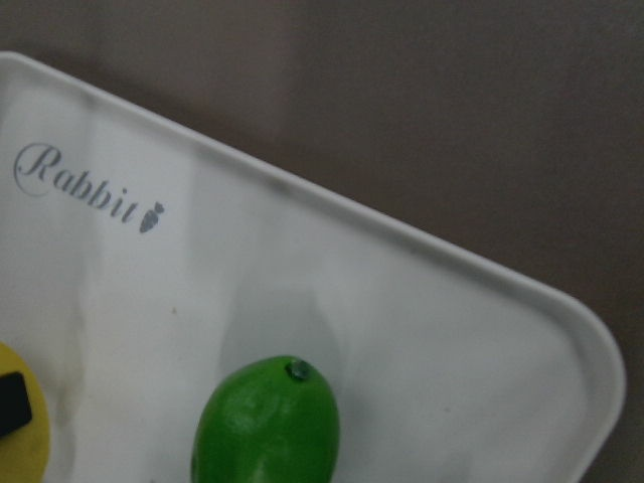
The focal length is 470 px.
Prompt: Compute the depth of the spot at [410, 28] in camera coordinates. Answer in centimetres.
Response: Approximately 16.9 centimetres.

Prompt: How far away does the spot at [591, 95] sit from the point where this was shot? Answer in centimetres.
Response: I'd say 15.4 centimetres.

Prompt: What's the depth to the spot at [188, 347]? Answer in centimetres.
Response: Approximately 21.2 centimetres.

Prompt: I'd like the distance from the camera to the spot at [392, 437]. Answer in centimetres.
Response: Somewhere near 18.7 centimetres.

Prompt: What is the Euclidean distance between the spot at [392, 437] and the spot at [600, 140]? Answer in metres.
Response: Estimated: 0.134 metres.

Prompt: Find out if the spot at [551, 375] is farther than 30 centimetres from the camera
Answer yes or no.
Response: no

